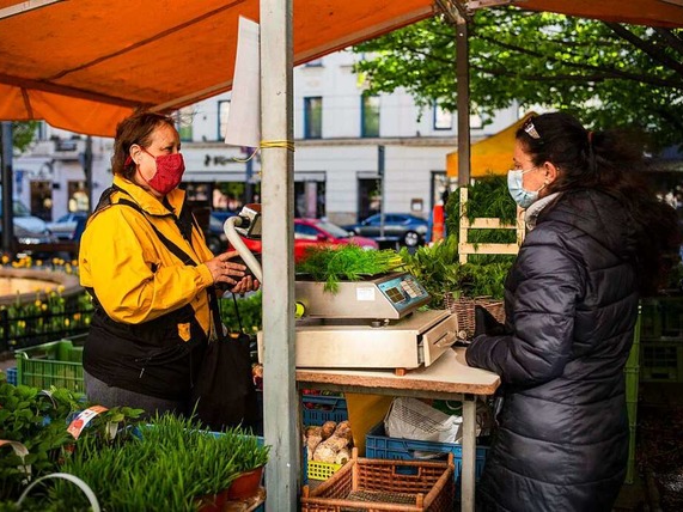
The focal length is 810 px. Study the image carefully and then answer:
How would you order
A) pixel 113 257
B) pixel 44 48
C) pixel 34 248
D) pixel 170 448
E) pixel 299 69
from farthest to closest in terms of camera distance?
1. pixel 299 69
2. pixel 34 248
3. pixel 44 48
4. pixel 113 257
5. pixel 170 448

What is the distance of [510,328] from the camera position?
2.95 metres

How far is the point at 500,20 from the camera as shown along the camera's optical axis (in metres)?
12.3

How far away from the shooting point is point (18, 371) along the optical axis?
5099 mm

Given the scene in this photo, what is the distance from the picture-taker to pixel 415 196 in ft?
122

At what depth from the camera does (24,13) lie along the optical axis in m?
3.95

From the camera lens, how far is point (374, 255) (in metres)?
3.21

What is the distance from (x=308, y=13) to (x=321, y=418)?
254cm

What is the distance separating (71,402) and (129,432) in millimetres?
261

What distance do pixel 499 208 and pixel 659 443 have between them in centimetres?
267

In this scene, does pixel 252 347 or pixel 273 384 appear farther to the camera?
pixel 252 347

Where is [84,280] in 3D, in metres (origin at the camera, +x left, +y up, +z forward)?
(1.06, -0.10, 3.33)

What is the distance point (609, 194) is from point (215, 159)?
125ft

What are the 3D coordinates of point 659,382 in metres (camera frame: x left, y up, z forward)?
(-3.37, -1.34, 8.61)

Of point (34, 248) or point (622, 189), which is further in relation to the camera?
point (34, 248)

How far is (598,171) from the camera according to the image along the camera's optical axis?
2846 millimetres

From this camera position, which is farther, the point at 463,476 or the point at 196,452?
the point at 463,476

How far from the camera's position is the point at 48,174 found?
4386 centimetres

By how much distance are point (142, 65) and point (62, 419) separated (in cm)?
333

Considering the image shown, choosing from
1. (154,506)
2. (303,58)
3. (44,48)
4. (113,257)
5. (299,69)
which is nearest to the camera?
(154,506)

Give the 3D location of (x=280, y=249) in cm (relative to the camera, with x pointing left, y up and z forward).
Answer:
(21, 2, 278)

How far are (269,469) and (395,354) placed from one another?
0.60m

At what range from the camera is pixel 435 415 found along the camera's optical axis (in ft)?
12.3
